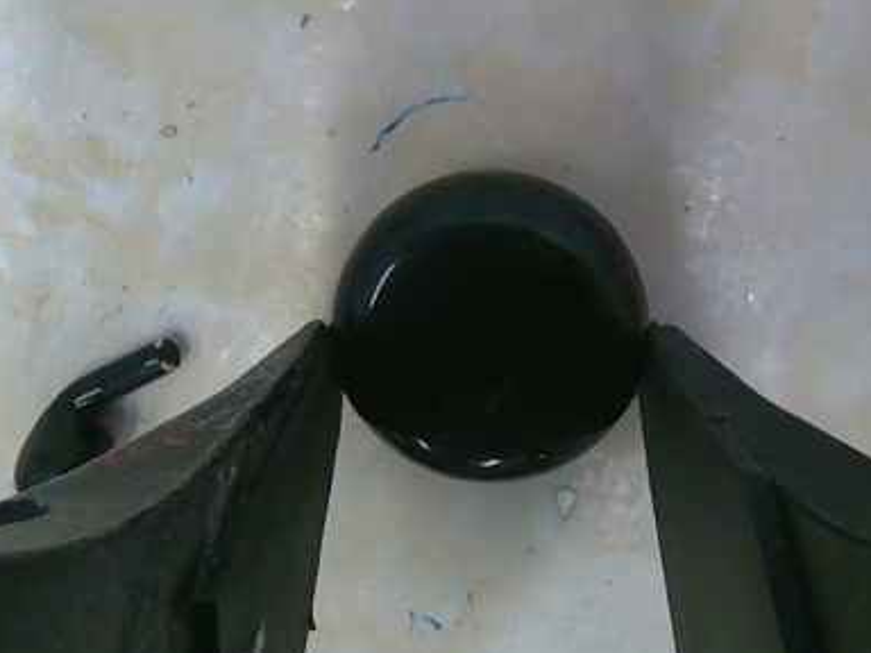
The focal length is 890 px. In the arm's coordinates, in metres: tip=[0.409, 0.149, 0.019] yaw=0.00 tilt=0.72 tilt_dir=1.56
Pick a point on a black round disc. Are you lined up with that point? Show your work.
Black round disc: pixel (488, 298)
Spot straight below the gripper: (499, 341)
Gap right in the image ≈ -0.002 m
Gap up in the image ≈ 0.010 m
Image right, in the arm's axes = (cos(yaw), sin(yaw)) = (cos(0.00), sin(0.00)) = (1.000, 0.000)
Image up, in the arm's axes = (-sin(yaw), cos(yaw)) = (0.000, 1.000)
Move = gap right × image right + gap up × image up = -0.002 × (1.000, 0.000) + 0.010 × (0.000, 1.000) = (-0.002, 0.010) m
Target = tip + move = (0.409, 0.149) + (-0.002, 0.010) = (0.407, 0.159) m
Distance to move = √((-0.002)² + 0.010²) = 0.010 m
Lined up (within 0.02 m)? 0.010 < 0.02, so yes
